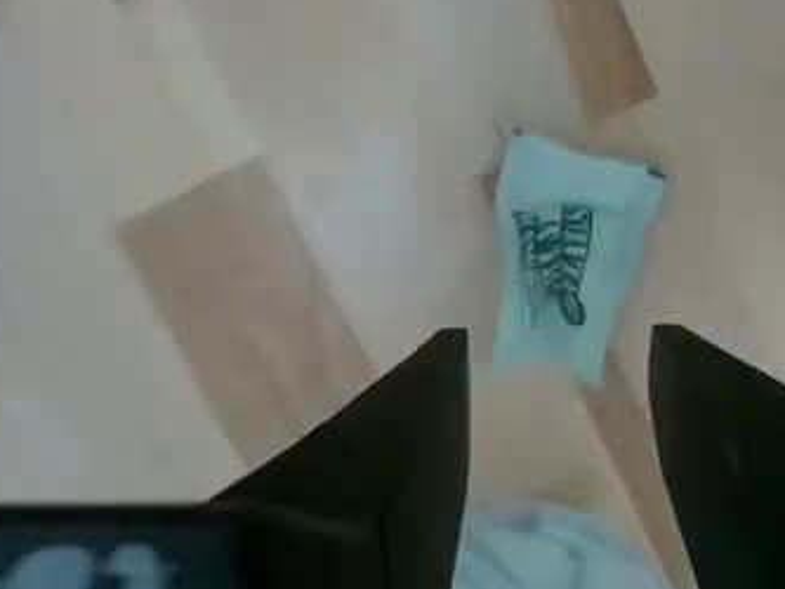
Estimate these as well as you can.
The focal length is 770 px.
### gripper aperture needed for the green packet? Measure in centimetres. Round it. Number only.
3

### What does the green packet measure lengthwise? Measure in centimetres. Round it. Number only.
5

